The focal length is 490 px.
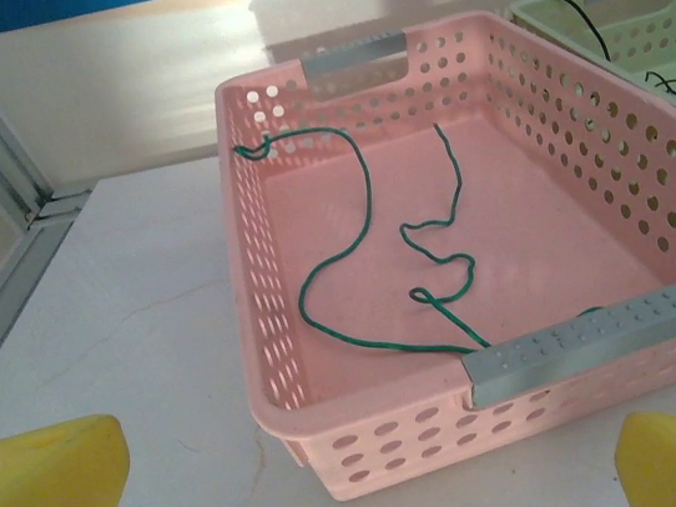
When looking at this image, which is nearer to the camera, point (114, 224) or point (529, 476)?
point (529, 476)

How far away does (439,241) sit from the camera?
11.94 inches

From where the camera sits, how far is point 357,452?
171mm

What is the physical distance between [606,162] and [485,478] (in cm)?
18.3

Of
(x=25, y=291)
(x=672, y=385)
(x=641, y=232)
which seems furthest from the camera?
(x=25, y=291)

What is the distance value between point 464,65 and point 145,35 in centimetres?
26.8

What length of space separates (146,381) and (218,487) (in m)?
0.083

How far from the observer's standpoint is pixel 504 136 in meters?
0.374

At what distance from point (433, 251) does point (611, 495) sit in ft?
0.514

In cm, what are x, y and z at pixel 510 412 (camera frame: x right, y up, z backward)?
(6.5, -6.0, -18.1)

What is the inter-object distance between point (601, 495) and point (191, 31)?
0.432 metres

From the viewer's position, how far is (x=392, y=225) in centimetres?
32.4

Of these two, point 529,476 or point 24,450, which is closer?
point 24,450

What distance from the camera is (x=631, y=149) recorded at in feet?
0.805

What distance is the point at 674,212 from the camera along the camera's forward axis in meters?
0.230

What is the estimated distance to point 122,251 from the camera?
0.372 meters

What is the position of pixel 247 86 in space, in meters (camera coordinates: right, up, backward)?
(-0.065, 0.120, -0.356)

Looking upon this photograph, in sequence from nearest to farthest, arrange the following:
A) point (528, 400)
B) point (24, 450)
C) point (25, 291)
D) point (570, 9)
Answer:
point (24, 450)
point (528, 400)
point (570, 9)
point (25, 291)

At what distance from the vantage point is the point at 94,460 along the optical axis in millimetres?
87

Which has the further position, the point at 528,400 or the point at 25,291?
the point at 25,291

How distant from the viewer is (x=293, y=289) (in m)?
0.297

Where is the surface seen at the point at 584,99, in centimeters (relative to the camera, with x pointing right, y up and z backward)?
(14.1, 8.8, -27.3)

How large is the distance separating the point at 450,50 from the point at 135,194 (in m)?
0.288
